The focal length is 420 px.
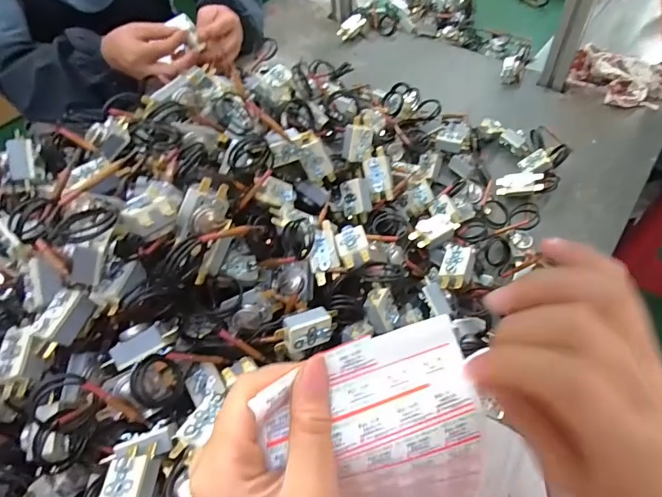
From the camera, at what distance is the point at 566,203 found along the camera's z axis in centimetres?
54.2

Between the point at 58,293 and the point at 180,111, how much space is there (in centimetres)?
17.7

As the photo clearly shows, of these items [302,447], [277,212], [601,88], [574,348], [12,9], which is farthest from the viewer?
[12,9]

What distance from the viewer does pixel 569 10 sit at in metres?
0.602

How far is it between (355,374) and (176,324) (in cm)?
19.5

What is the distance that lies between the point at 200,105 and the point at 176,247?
15.5cm

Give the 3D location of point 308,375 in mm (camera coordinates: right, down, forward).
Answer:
(-9, 57, 189)

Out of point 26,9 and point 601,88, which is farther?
point 26,9

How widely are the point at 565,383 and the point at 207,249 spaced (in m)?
0.272

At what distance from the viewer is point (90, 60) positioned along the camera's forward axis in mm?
736

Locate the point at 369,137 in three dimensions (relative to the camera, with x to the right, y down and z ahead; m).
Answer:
(0.046, -0.126, 0.470)

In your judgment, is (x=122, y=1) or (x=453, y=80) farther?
(x=122, y=1)

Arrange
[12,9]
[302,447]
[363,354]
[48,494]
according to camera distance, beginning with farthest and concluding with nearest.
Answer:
[12,9] > [48,494] > [363,354] > [302,447]

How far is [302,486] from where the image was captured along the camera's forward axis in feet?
0.581

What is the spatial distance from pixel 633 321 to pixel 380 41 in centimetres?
81.9

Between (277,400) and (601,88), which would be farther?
(601,88)

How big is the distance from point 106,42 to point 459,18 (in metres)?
0.658

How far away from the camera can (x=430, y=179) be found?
1.837ft

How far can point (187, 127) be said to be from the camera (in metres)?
0.389

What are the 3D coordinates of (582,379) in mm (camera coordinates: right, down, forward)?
(88, 45, 136)

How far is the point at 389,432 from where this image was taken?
0.201m

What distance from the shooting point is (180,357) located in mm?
350

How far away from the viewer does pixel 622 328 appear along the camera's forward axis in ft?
0.467
